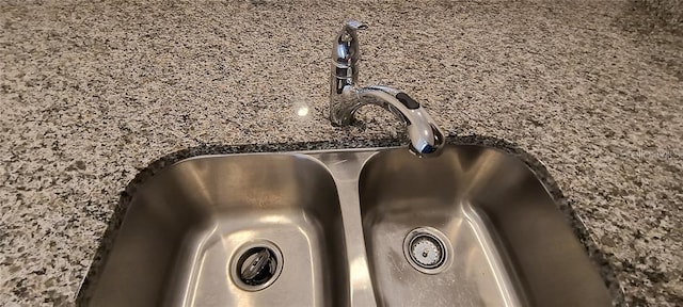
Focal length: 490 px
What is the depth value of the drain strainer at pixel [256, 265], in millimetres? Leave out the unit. 935
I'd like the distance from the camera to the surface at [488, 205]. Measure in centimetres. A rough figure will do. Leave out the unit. 104
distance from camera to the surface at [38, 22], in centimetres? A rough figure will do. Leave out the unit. 120
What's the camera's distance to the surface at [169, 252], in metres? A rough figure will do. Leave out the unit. 0.94
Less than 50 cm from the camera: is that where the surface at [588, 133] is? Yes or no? No.
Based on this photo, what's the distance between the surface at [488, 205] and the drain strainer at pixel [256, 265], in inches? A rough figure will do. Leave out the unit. 20
